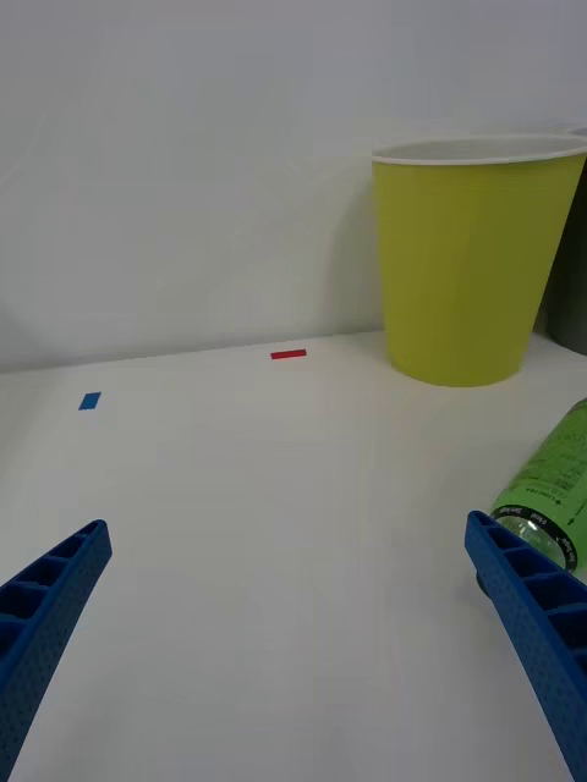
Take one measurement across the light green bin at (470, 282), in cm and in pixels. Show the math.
Real size: about 27.8 cm
Edge pixels: (478, 140), (496, 381)
Apparent size = sqrt((496 - 478)^2 + (381 - 140)^2) = 242 px
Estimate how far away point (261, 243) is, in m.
0.60
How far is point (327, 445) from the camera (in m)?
0.45
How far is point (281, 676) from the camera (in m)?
0.27
